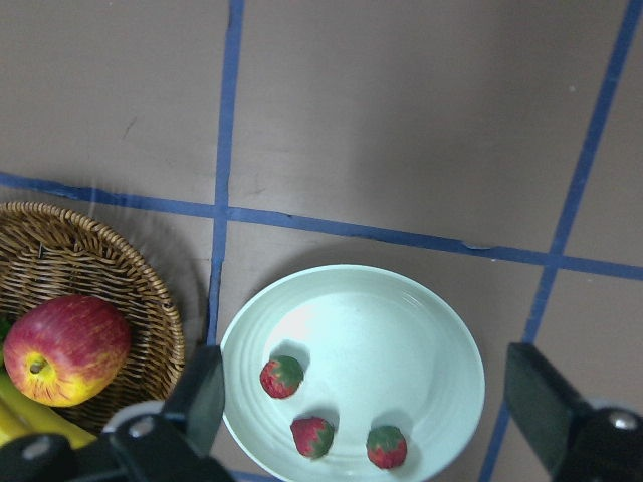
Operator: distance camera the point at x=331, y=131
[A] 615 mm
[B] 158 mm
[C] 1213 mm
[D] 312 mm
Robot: D
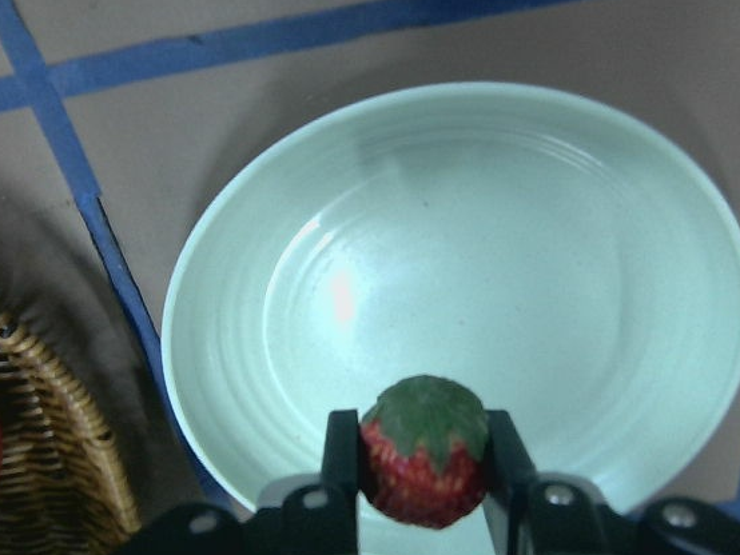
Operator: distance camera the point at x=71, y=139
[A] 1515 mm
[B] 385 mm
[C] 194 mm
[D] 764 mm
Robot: C
